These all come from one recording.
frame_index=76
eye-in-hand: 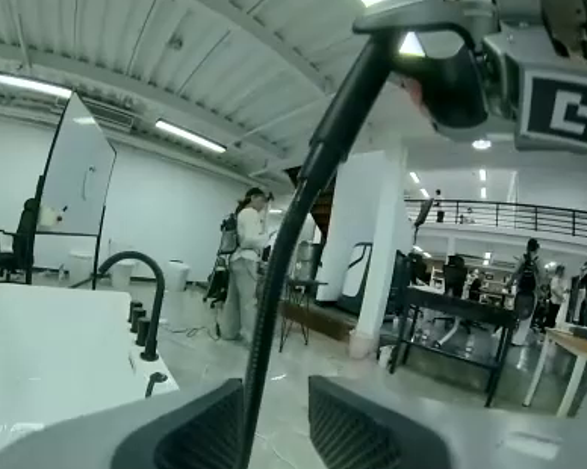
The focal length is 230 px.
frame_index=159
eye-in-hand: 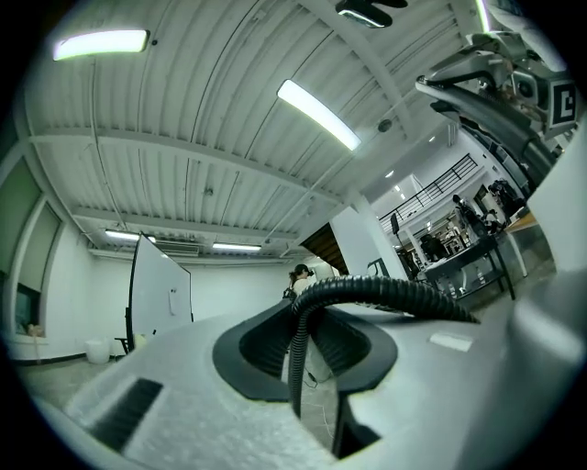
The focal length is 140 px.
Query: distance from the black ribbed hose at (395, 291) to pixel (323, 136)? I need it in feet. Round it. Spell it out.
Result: Seven feet
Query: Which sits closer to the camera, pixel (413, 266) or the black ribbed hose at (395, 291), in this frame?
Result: The black ribbed hose at (395, 291)
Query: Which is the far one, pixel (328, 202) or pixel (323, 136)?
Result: Pixel (328, 202)
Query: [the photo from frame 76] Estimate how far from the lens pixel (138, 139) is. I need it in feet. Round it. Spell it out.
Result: Eleven feet
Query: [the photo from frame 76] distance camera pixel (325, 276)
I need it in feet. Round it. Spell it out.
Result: Eleven feet
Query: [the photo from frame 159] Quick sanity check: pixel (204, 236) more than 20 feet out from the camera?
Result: No
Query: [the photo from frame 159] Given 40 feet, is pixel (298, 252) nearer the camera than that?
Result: Yes
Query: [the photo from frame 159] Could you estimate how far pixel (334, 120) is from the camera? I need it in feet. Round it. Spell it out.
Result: Four feet
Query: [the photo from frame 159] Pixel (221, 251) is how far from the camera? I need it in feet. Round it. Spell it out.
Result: Twelve feet
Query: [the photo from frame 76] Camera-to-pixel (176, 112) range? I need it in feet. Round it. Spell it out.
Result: Nine feet
